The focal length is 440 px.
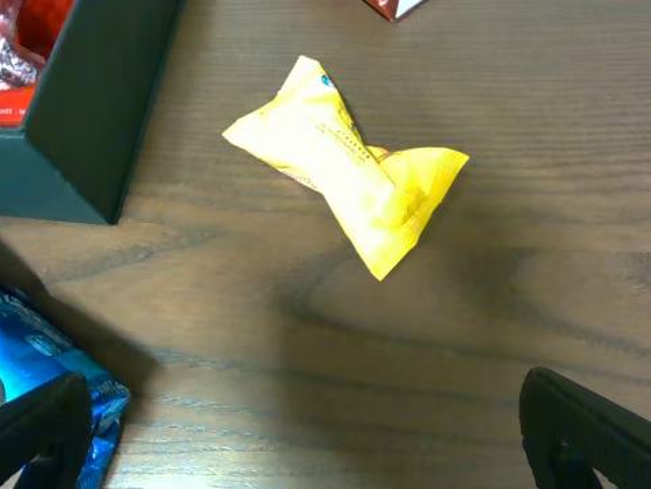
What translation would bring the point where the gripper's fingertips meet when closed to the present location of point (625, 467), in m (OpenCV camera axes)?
(0.048, -0.003, -0.031)

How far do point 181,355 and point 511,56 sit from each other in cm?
25.4

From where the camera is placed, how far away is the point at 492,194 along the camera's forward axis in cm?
23.4

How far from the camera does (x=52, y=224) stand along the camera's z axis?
8.60 inches

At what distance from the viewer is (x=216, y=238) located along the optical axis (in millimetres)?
219

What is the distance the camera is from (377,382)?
196mm

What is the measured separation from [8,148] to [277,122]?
0.12m

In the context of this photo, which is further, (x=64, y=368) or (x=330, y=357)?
(x=330, y=357)

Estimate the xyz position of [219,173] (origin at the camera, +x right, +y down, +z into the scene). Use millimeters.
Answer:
(-57, -38, 233)

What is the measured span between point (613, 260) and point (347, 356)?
0.14 m

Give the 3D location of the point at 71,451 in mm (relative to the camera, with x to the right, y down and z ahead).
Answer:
(-53, 43, 89)

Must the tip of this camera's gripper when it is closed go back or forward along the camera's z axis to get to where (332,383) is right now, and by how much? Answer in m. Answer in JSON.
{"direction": "forward", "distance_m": 0.100}

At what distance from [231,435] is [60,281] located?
0.366 ft

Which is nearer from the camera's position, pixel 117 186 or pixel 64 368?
pixel 64 368

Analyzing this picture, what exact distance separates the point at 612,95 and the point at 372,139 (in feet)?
0.47

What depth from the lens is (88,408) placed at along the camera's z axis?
9.6cm

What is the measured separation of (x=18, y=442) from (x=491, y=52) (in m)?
0.29

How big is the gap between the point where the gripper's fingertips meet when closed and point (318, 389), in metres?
0.10

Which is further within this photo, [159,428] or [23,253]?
[23,253]

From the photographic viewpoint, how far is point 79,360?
0.17 m

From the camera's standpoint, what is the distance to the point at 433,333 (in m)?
0.20

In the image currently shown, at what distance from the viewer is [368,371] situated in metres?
0.20

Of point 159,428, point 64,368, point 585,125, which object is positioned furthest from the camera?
point 585,125

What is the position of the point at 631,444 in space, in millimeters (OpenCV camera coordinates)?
(43, 29, 65)

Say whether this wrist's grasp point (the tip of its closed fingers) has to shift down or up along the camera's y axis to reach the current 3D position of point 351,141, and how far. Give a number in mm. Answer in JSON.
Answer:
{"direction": "up", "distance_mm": 80}

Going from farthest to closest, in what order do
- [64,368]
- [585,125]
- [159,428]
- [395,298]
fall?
[585,125] → [395,298] → [159,428] → [64,368]

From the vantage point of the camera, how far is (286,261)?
216 millimetres
